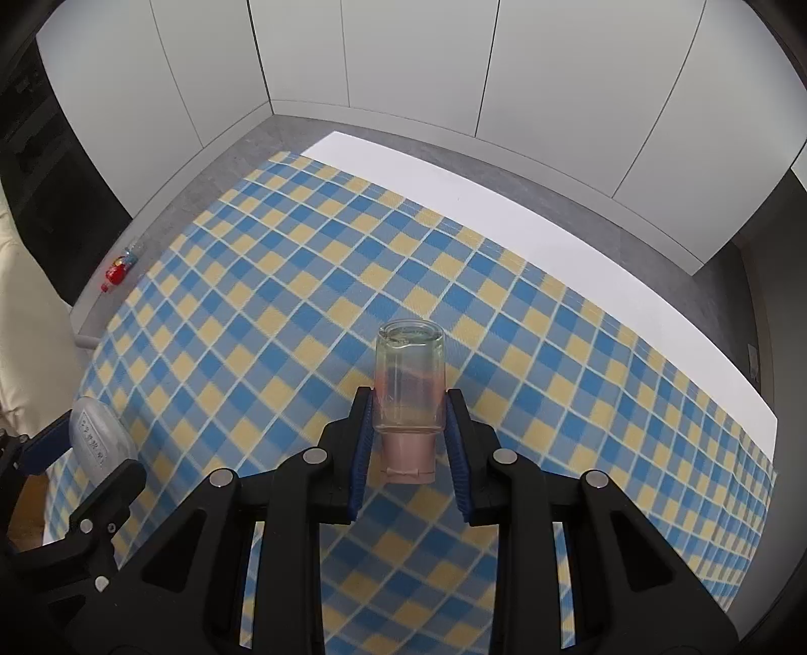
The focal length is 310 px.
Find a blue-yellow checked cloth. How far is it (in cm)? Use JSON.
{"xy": [242, 344], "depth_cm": 14.3}
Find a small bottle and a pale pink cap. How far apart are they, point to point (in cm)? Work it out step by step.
Small bottle: pixel (410, 346), depth ~ 11.1 cm
Pale pink cap: pixel (407, 453), depth ~ 10.1 cm
Offset in the image plane ~ 3.7 cm
Depth offset = 11.1 - 10.1 = 1.0 cm
Total distance = sqrt(offset in the image plane**2 + depth offset**2) = sqrt(3.7**2 + 1.0**2) = 3.8 cm
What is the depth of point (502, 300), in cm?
15.6
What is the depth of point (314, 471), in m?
0.070
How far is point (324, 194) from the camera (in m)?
0.188
